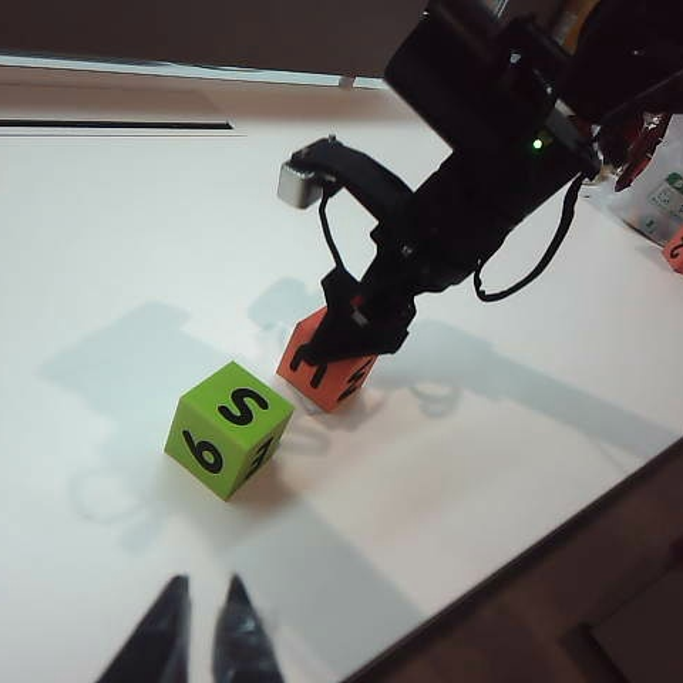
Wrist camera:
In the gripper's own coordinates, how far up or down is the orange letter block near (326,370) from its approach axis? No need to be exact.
down by 0.15 meters
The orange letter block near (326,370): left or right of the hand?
right
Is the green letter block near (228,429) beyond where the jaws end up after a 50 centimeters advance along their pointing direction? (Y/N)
N
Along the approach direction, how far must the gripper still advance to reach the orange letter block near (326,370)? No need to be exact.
about 0.32 meters
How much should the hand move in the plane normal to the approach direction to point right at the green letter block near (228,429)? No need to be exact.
left by 0.02 meters; down by 0.13 meters
